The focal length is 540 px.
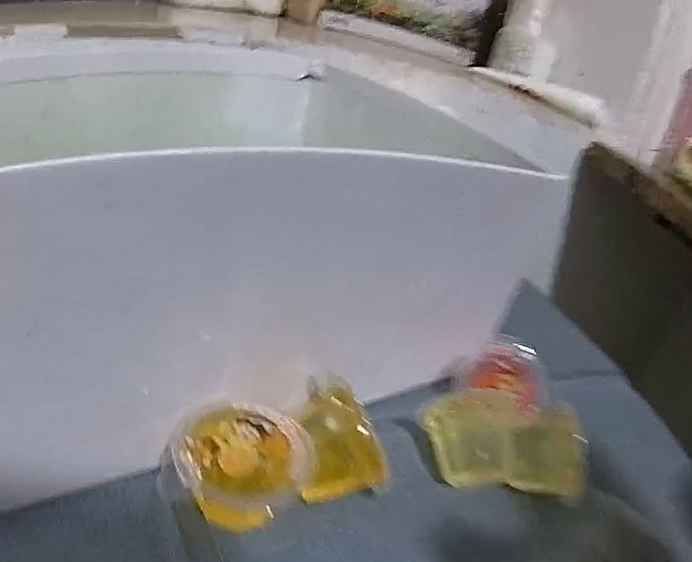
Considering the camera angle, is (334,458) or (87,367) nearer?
(87,367)

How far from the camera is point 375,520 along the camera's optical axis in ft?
0.62

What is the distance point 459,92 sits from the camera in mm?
530

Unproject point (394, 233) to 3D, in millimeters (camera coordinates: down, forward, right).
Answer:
(-17, 187, 17)

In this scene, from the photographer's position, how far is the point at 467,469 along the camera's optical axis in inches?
8.37

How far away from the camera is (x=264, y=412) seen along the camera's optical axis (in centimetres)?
18.1

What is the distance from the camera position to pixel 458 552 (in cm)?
18.9

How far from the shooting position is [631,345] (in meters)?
1.03

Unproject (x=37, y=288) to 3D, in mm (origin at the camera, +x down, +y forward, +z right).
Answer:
(-1, 115, -73)

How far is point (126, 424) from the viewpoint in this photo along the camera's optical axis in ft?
0.52

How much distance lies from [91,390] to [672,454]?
1.133ft

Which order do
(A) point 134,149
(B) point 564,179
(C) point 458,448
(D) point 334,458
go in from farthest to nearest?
(A) point 134,149, (B) point 564,179, (C) point 458,448, (D) point 334,458

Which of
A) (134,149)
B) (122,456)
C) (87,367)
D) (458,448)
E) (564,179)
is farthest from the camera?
(134,149)

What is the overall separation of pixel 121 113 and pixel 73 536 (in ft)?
0.81

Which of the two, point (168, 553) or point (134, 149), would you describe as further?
point (134, 149)

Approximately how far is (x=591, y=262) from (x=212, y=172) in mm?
786

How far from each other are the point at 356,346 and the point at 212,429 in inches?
2.73

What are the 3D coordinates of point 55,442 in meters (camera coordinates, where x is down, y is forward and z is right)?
(0.047, 0.144, -0.089)

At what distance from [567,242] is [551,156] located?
15.3 cm

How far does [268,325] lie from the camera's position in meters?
0.17

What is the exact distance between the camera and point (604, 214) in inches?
29.46

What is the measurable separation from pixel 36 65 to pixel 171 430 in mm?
220

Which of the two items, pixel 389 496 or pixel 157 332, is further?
pixel 389 496
